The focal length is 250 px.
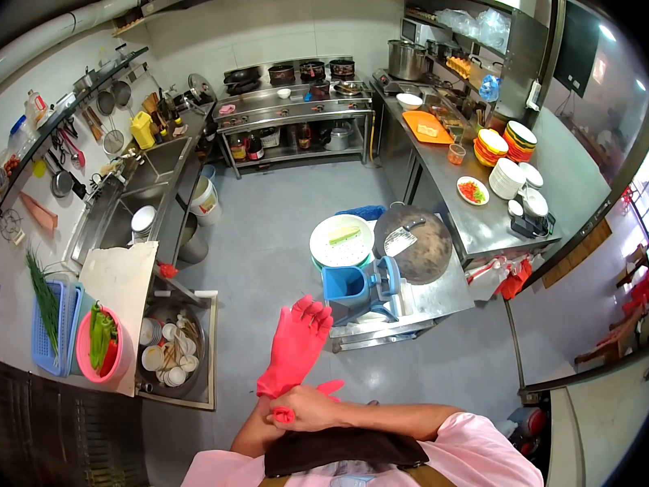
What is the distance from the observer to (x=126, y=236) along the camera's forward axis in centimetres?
126.0

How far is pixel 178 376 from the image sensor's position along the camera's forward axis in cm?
124.3

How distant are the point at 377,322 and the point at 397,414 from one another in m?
0.521

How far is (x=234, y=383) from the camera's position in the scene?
134.5 centimetres

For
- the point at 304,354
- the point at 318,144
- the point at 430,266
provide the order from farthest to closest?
the point at 318,144
the point at 430,266
the point at 304,354

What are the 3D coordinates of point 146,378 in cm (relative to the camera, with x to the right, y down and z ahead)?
(-126.4, 98.3, 125.6)

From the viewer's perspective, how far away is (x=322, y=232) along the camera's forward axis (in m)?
0.924

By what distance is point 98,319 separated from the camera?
0.644 metres

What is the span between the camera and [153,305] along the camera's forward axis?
1524 mm

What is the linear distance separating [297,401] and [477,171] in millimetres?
1437

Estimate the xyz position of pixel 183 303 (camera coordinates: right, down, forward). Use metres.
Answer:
(-0.963, 0.418, 1.488)

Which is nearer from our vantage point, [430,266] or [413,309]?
[413,309]

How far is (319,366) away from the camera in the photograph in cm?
143.8

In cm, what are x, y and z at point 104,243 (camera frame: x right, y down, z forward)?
(-136.2, -0.6, 110.0)

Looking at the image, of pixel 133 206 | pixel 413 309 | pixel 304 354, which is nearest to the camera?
pixel 304 354

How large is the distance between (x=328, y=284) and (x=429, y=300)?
475 mm

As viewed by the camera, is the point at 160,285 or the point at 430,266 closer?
the point at 430,266

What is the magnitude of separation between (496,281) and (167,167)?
3166 millimetres

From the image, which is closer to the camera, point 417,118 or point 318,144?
point 417,118

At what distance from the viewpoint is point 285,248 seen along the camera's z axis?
6.028 feet

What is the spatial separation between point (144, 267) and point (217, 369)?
886 millimetres

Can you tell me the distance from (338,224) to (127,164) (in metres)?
1.834

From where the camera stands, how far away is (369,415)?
1.114 feet
